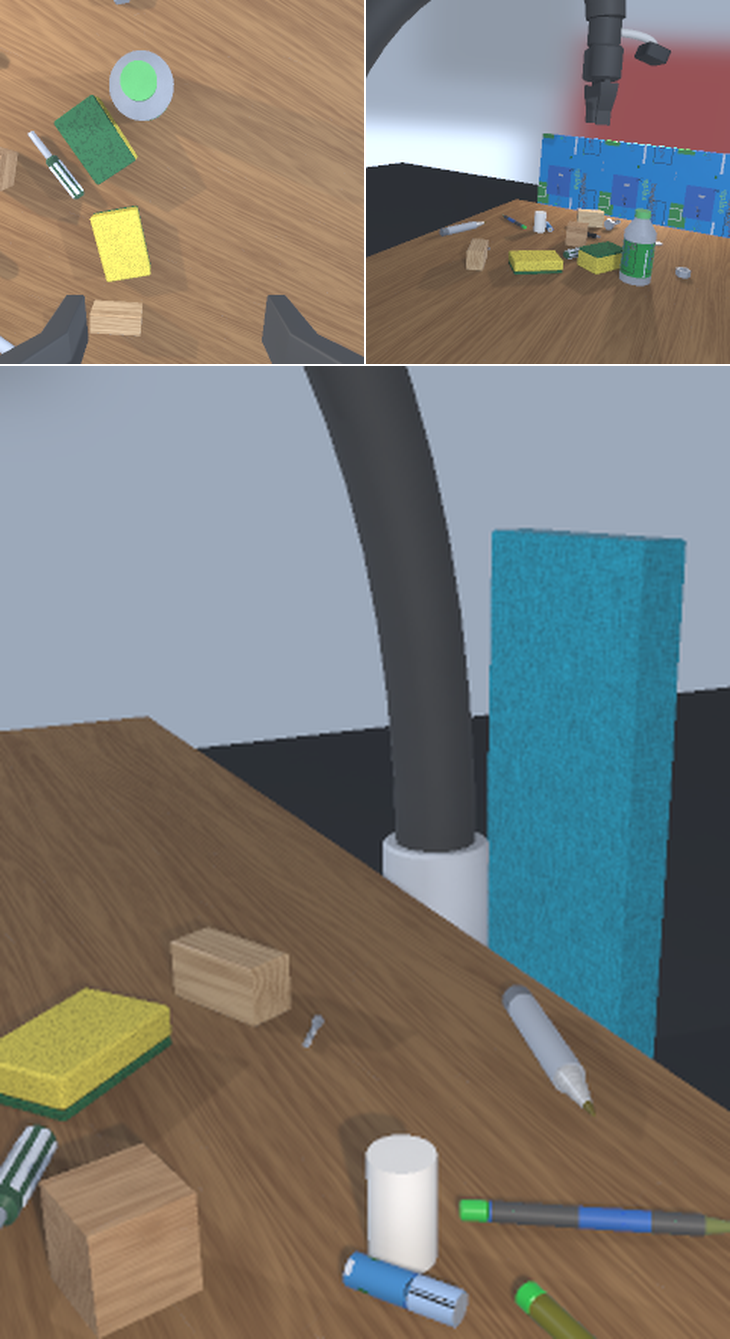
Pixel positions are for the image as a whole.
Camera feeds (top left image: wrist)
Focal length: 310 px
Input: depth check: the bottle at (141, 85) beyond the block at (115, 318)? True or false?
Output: false
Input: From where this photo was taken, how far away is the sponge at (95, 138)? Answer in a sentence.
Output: The range from the camera to the sponge at (95, 138) is 0.358 m.
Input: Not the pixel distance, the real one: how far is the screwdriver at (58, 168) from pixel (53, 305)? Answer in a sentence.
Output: The estimated distance from pixel (53, 305) to the screwdriver at (58, 168) is 0.217 m.
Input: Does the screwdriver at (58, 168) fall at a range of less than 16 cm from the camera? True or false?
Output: false
